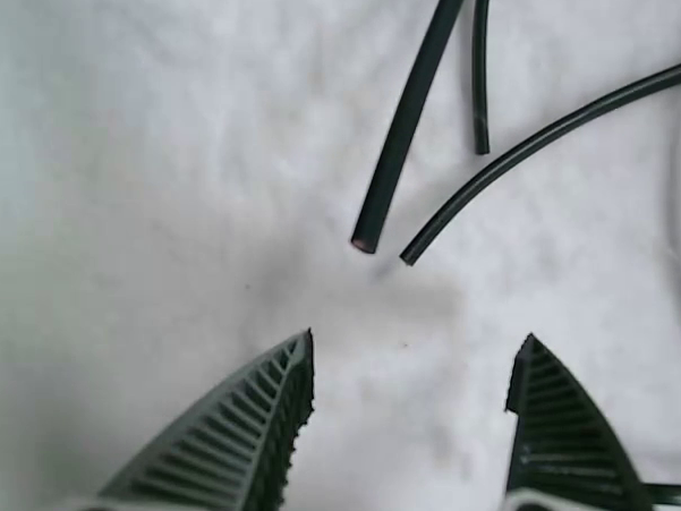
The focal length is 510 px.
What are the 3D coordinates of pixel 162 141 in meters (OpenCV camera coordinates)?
(-0.051, -0.033, 0.147)

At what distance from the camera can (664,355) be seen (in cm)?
13.5

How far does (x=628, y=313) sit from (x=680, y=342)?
0.01 meters

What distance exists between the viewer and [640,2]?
12.4 centimetres

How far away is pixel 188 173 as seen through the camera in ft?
0.48

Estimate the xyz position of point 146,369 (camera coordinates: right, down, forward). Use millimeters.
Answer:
(-59, 35, 157)

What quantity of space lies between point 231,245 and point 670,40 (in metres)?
0.12

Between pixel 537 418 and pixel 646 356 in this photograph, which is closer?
pixel 537 418

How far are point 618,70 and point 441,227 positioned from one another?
0.06 metres

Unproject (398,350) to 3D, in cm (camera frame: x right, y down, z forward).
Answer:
(1.6, 2.7, 14.5)

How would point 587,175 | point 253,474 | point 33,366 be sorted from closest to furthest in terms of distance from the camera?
point 253,474 < point 587,175 < point 33,366

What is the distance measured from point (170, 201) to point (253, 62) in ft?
0.15

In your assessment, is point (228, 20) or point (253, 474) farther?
point (228, 20)

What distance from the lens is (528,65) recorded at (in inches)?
5.12

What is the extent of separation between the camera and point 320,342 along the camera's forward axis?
0.485 feet

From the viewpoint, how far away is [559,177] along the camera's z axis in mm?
133

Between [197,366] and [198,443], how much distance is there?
7.2cm

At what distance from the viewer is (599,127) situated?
0.13m

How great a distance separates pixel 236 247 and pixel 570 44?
0.10m

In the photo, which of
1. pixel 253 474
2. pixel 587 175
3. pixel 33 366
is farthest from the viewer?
pixel 33 366

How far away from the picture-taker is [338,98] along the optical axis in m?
0.14

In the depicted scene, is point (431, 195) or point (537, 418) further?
point (431, 195)

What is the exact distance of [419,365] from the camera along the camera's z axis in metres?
0.14
